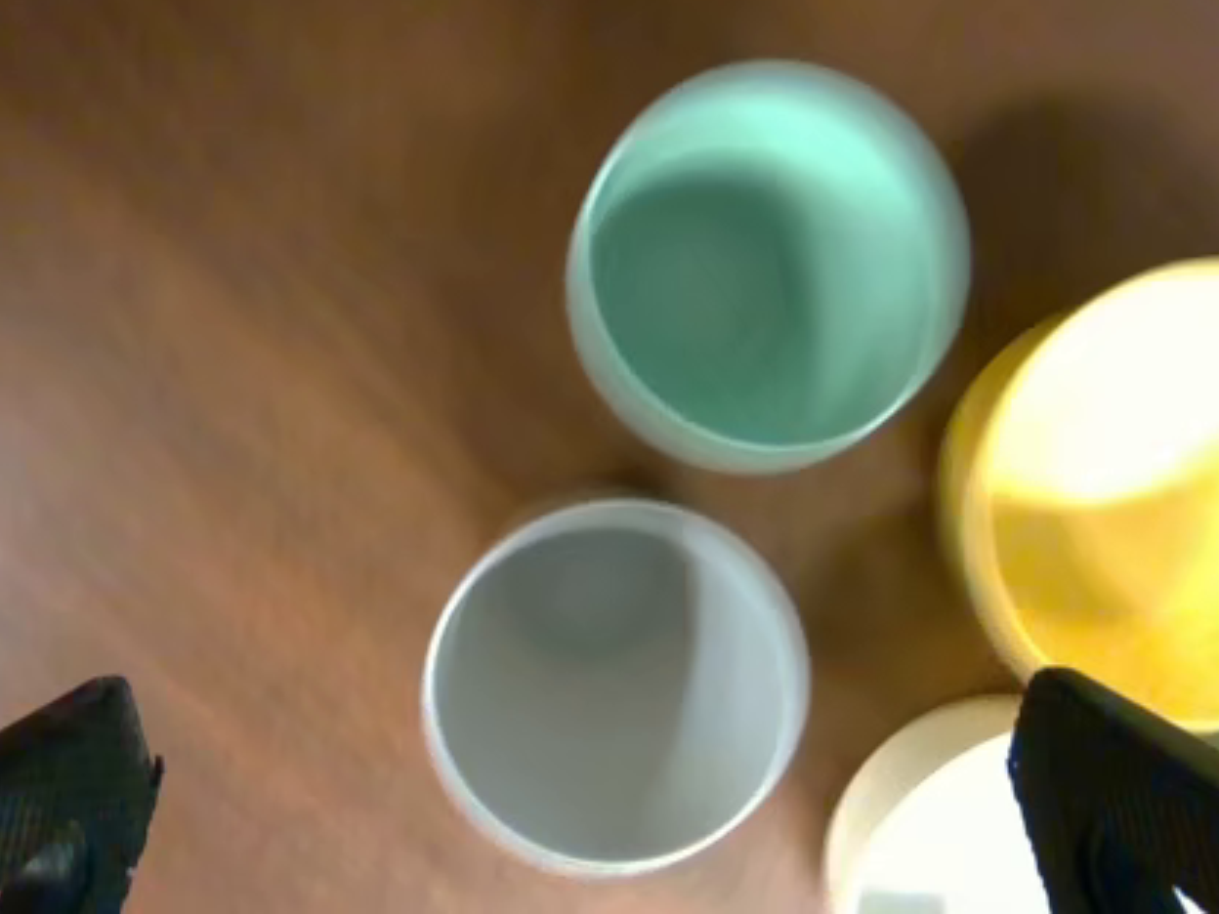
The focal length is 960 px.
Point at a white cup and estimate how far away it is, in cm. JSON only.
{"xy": [619, 663], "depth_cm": 28.0}
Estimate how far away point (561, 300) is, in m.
0.276
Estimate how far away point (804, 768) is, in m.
0.288
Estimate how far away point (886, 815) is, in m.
0.237
